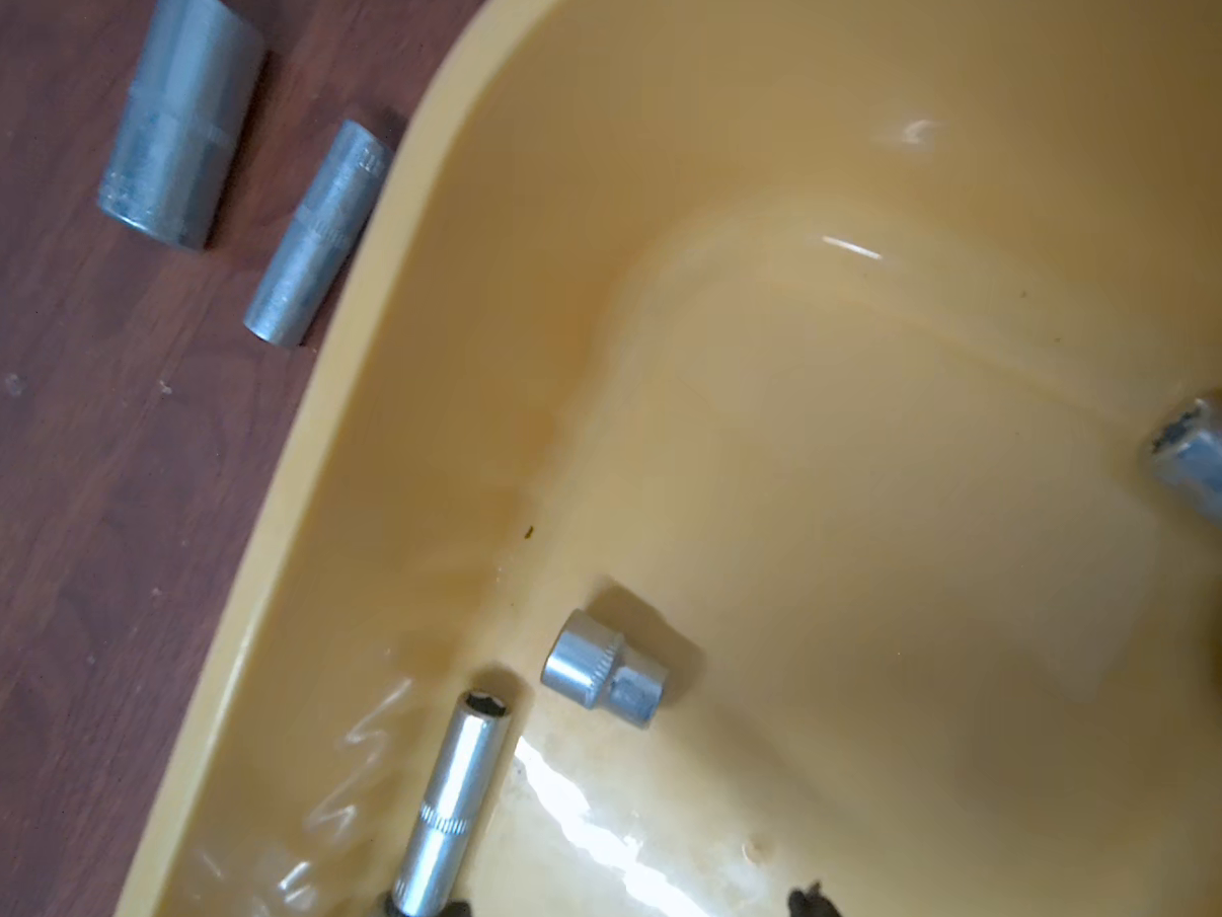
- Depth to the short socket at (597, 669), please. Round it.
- 0.13 metres
